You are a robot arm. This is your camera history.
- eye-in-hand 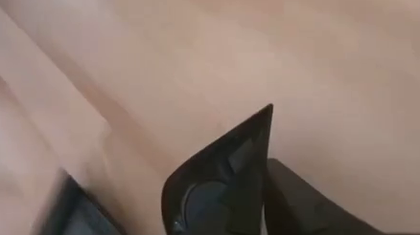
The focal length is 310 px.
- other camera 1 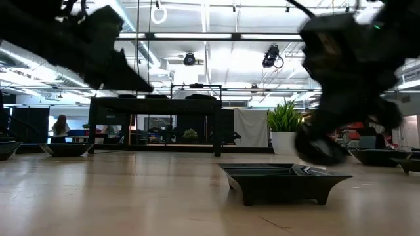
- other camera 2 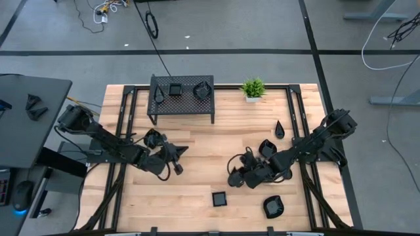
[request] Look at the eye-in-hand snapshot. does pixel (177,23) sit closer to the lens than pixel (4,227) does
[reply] Yes.
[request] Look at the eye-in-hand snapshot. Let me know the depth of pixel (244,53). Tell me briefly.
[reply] 16.5 cm.
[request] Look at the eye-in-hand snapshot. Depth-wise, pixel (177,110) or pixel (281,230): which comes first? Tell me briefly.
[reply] That's pixel (281,230).
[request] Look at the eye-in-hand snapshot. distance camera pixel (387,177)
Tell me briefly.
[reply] Depth: 12.3 cm.
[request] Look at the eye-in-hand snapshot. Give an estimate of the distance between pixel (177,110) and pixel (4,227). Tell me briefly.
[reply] I'd say 18.5 cm.
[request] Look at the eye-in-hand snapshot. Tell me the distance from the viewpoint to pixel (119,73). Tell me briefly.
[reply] About 21.2 cm from the camera.
